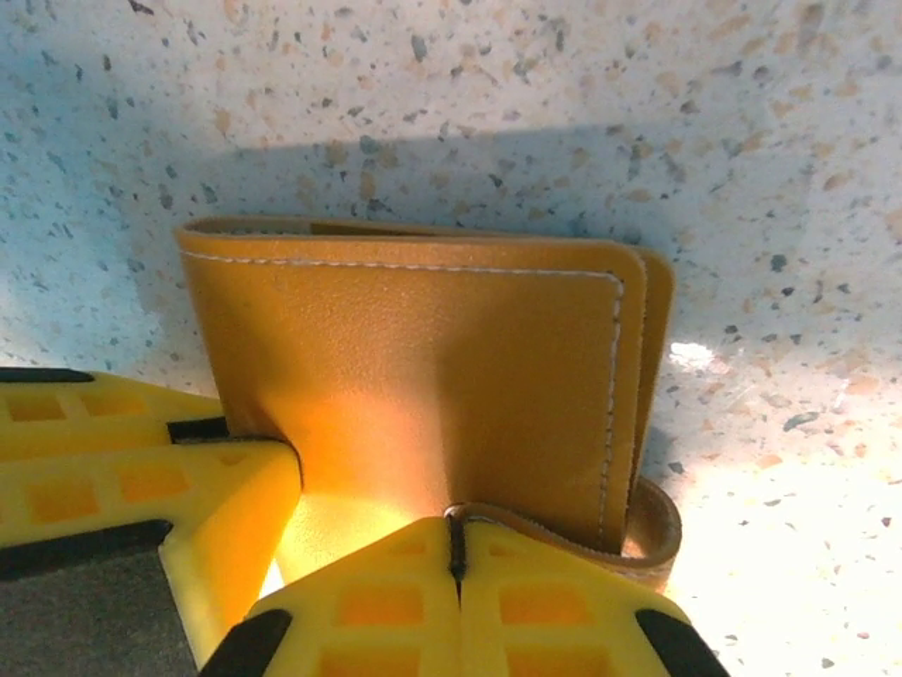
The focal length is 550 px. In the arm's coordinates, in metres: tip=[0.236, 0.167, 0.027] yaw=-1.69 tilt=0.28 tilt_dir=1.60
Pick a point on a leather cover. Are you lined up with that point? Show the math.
Leather cover: pixel (437, 367)
Spot straight below the gripper: (489, 466)
Error right in the image: about -0.005 m
Error up in the image: about 0.033 m
Image right, in the arm's axes = (cos(yaw), sin(yaw)) = (cos(-1.69), sin(-1.69)) = (-0.119, -0.993)
Image up, in the arm's axes = (-sin(yaw), cos(yaw)) = (0.993, -0.119)
Move = error right * image right + error up * image up = -0.005 * (-0.119, -0.993) + 0.033 * (0.993, -0.119) = (0.033, 0.001) m
Target = tip + move = (0.236, 0.167) + (0.033, 0.001) = (0.269, 0.168) m
Length of the move = sqrt(0.033^2 + 0.001^2) = 0.033 m
Lined up (within 0.02 m)? 0.033 >= 0.02, so no
